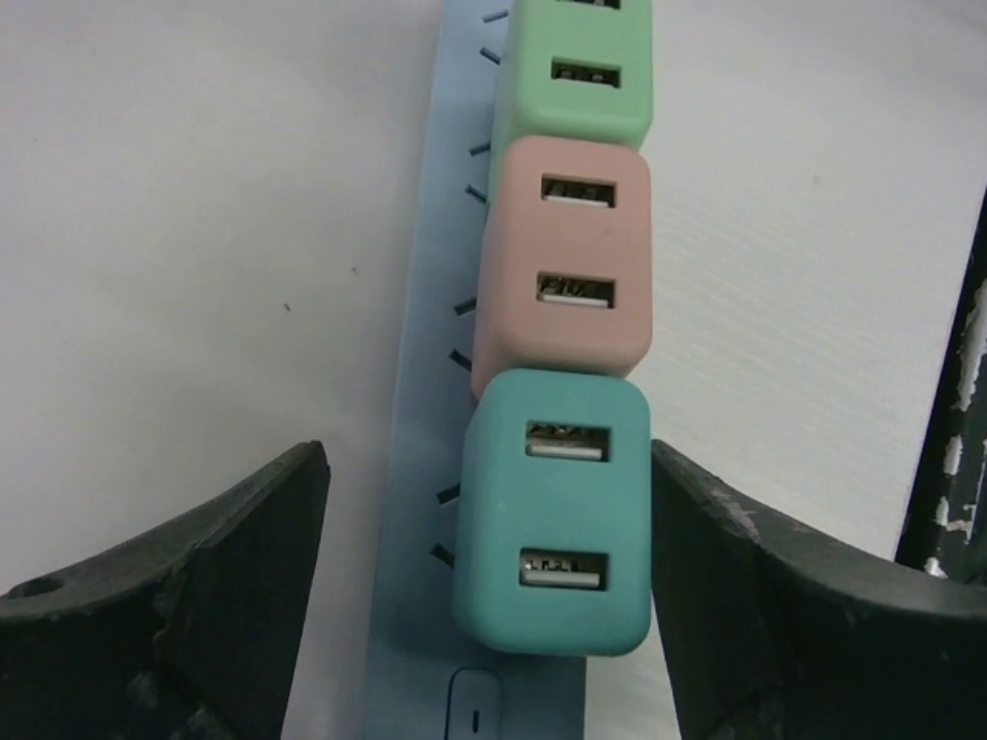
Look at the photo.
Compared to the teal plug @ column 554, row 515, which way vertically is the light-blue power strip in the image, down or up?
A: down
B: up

A

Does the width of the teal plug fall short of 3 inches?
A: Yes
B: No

A

